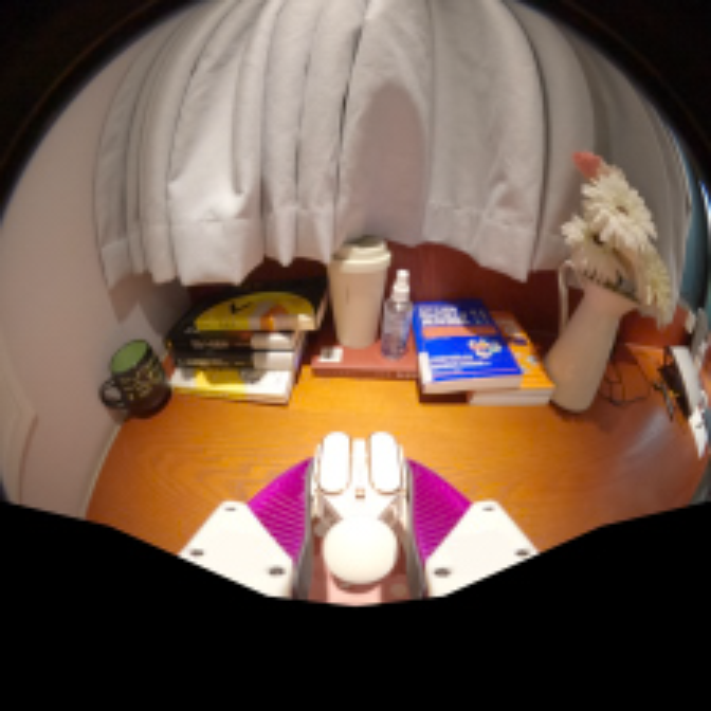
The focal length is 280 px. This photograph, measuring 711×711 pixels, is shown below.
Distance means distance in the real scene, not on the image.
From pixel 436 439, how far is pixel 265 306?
0.318 m

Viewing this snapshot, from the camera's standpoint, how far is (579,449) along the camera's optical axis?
0.975 feet

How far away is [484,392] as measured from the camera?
0.365 metres

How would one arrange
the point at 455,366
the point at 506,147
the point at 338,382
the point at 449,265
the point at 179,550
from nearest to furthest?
the point at 179,550
the point at 506,147
the point at 455,366
the point at 338,382
the point at 449,265

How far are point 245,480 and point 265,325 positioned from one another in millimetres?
217

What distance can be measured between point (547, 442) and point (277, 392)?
396 mm

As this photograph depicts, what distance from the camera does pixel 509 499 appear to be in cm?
26.0

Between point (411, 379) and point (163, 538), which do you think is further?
point (411, 379)

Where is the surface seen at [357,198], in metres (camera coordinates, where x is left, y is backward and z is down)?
(-0.001, -0.288, -0.182)

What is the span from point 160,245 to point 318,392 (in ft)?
0.972

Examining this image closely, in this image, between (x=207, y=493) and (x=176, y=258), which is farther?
(x=207, y=493)

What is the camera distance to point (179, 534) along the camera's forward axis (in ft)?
0.708

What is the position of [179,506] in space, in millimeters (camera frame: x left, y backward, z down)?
(215, -245, 184)

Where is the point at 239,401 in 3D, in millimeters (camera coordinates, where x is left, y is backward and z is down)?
(173, -385, 70)

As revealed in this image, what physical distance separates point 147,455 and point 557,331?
82.2 cm

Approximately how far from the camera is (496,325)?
433 millimetres

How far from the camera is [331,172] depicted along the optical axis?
24.5 centimetres

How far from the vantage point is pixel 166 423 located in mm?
341

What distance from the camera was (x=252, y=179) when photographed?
0.214 meters

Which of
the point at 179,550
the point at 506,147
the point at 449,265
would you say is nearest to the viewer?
the point at 179,550

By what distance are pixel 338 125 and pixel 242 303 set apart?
31.6cm

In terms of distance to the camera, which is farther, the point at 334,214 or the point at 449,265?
the point at 449,265

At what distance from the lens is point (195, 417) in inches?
14.01
